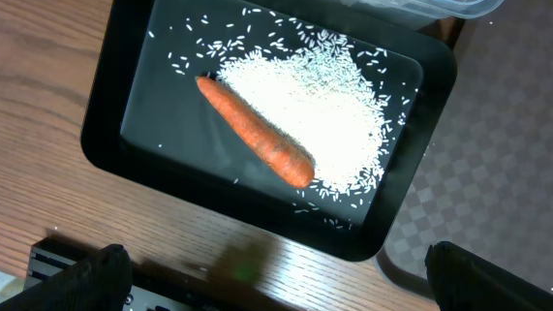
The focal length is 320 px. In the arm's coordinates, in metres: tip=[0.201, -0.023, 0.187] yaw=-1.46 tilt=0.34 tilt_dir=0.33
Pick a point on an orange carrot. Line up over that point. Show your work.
Orange carrot: at (286, 159)
Where the gripper would land: (290, 163)
Offset right in the picture ≈ -0.004 m
Offset up in the picture ≈ 0.003 m
Picture right, in the arm's axes = (cos(yaw), sin(yaw)) = (cos(-1.46), sin(-1.46)) = (0.111, -0.994)
Picture up, in the arm's axes = (-sin(yaw), cos(yaw)) = (0.994, 0.111)
Move = offset right × picture right + offset up × picture up = -0.004 × (0.111, -0.994) + 0.003 × (0.994, 0.111) = (0.003, 0.004) m
New position = tip + move = (0.201, -0.023) + (0.003, 0.004) = (0.204, -0.019) m
Distance to move = √(0.003² + 0.004²) = 0.005 m
Lined up before moving (within 0.02 m)? 0.005 < 0.02, so yes
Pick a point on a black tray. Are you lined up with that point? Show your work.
Black tray: at (148, 144)
Where the gripper would land: (290, 163)
Offset right in the picture ≈ -0.138 m
Offset up in the picture ≈ 0.009 m
Picture right, in the arm's axes = (cos(yaw), sin(yaw)) = (cos(-1.46), sin(-1.46)) = (0.111, -0.994)
Picture up, in the arm's axes = (-sin(yaw), cos(yaw)) = (0.994, 0.111)
Move = offset right × picture right + offset up × picture up = -0.138 × (0.111, -0.994) + 0.009 × (0.994, 0.111) = (-0.006, 0.138) m
New position = tip + move = (0.201, -0.023) + (-0.006, 0.138) = (0.195, 0.115) m
Distance to move = √((-0.006)² + 0.138²) = 0.138 m
Lined up (within 0.02 m)? 0.138 ≥ 0.02, so no
